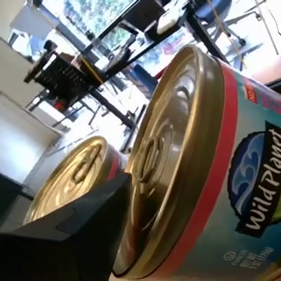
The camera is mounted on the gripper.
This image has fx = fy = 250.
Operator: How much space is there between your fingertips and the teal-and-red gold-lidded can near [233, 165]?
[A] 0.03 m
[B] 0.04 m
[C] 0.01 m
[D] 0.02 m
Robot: [B]
